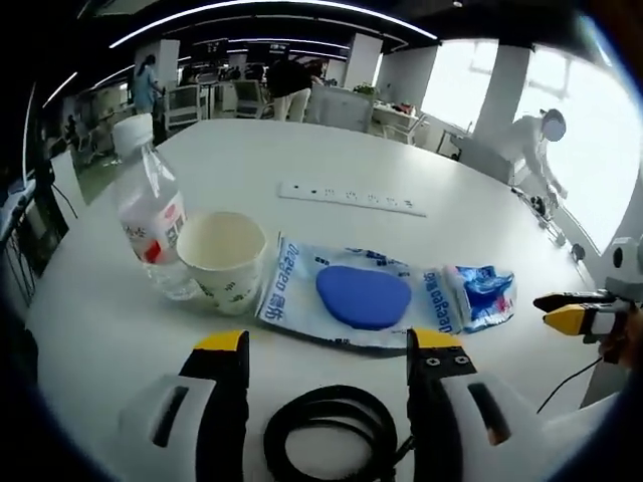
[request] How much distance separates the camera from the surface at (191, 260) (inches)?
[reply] The surface at (191, 260) sits about 5.6 inches away.
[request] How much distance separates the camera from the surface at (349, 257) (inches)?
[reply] The surface at (349, 257) sits about 10.4 inches away.
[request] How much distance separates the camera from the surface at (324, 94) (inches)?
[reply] The surface at (324, 94) sits about 48.3 inches away.
